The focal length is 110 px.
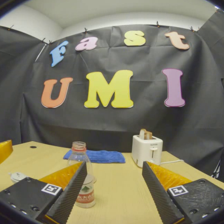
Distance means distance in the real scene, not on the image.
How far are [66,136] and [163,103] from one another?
75.1 centimetres

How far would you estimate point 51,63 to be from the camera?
911mm

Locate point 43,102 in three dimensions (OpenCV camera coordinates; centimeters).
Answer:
(-57.8, -10.1, 85.1)

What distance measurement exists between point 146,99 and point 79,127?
1.693 feet

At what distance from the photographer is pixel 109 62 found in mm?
818

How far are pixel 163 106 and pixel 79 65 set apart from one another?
2.467 ft

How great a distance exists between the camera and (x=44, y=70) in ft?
3.001

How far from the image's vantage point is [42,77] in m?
0.907

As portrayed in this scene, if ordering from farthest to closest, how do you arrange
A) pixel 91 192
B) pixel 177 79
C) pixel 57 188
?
pixel 177 79 → pixel 91 192 → pixel 57 188

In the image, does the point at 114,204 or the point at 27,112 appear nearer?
the point at 114,204

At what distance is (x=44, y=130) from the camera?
82.8cm

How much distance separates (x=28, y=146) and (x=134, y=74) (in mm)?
1004

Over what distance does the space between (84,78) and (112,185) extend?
801 millimetres

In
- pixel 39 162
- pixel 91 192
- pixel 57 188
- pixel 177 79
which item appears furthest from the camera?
pixel 177 79

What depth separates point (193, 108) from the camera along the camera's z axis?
26.14 inches

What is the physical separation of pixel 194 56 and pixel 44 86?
1.334 metres

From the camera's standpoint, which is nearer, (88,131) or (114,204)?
(114,204)

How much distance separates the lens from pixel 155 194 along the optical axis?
75 millimetres

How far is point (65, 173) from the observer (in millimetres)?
99

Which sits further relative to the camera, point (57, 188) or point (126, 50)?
point (126, 50)

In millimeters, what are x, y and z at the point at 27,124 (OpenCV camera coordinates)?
(-799, 106, 859)

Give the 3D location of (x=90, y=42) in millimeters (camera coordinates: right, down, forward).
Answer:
(-204, -751, 884)

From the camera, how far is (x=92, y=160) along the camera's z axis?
571 mm
